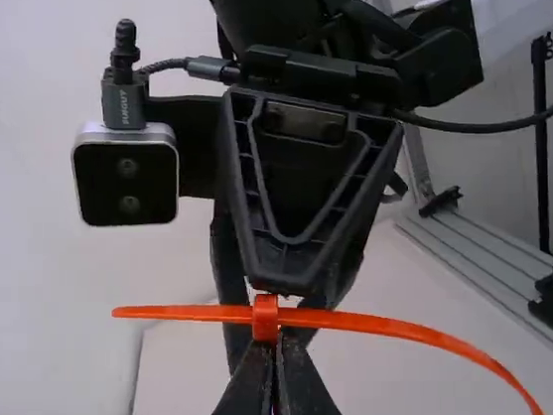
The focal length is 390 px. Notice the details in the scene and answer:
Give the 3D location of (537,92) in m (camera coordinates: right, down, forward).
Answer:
(0.484, -0.213, 0.716)

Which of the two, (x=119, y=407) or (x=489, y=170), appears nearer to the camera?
(x=119, y=407)

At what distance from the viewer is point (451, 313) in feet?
2.173

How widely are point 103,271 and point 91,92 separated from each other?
0.404m

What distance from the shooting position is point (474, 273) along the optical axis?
2.272 ft

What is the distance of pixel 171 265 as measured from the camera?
3.064ft

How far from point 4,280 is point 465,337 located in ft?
2.423

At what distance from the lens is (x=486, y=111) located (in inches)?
37.54

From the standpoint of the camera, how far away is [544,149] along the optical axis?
0.763 metres

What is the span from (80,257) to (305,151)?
34.32 inches

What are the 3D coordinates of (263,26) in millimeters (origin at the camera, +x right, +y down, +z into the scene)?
(-7, -95, 203)

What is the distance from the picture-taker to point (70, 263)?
2.683 ft

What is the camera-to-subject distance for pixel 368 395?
583mm

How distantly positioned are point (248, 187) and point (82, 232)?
858 millimetres

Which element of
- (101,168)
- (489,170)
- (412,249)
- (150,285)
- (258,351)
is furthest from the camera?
(489,170)

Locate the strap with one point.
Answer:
(414, 334)

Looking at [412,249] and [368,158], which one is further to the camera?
[412,249]

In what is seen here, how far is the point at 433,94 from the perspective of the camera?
229mm
